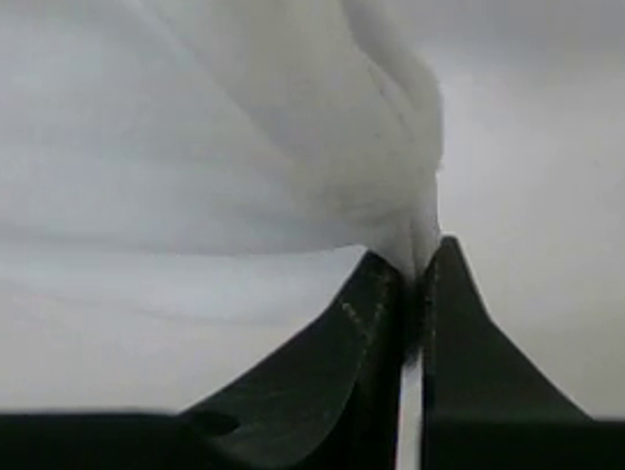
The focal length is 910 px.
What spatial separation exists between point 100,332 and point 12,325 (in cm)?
3.0

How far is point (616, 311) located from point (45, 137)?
0.623 feet

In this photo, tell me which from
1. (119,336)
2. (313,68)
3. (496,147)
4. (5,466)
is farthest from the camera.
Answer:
(119,336)

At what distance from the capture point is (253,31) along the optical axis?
0.799 feet

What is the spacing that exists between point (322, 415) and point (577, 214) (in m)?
0.220

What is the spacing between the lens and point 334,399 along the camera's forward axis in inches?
3.36

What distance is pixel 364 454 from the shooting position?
4.1 centimetres

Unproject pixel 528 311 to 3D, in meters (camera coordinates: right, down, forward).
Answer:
(0.074, 0.026, 0.307)

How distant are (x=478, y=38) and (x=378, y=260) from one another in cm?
13.9

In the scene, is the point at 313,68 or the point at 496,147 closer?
the point at 313,68

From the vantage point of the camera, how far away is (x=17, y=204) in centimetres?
29.1

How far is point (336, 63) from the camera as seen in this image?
9.84 inches

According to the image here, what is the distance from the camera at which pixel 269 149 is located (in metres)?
0.260

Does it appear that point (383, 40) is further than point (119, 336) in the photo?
No

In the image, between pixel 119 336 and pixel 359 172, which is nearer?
pixel 359 172

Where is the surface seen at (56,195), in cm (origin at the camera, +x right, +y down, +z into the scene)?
(-7.5, -1.2, 28.5)

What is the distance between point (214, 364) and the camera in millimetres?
331

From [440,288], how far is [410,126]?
6.00 inches

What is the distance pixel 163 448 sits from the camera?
3.8 cm

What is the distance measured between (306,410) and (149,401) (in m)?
0.277

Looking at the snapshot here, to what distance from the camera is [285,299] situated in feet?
0.971

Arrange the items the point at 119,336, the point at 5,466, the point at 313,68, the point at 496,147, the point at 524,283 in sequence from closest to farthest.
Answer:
the point at 5,466
the point at 313,68
the point at 496,147
the point at 524,283
the point at 119,336

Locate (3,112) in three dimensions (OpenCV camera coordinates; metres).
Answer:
(-0.087, -0.036, 0.274)
